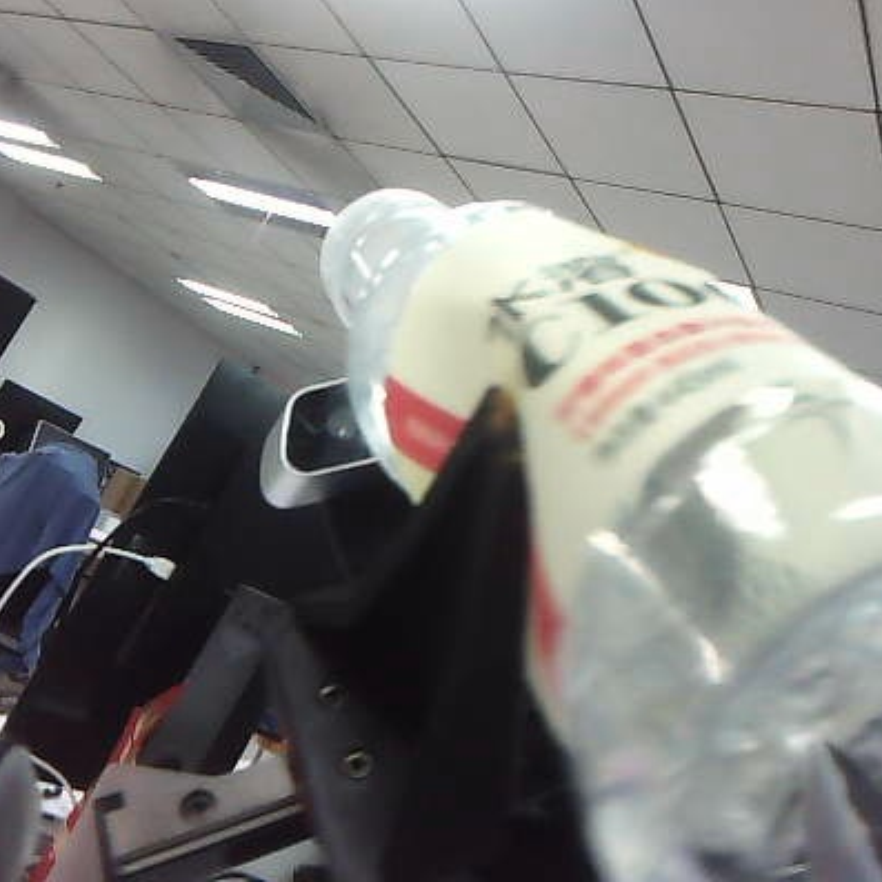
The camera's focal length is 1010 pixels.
[request] For the fingers to point straight at the bottle @ x=785, y=572, how much horizontal and vertical travel is needed?
[reply] Getting the TCP in line with the bottle @ x=785, y=572 takes 3.5cm right and 1.5cm up.
[request] I need the approach-axis distance from the fingertips to the bottle @ x=785, y=572.
[reply] In the pointing direction, the distance still to close between the jaws and the bottle @ x=785, y=572 is 0.9cm.
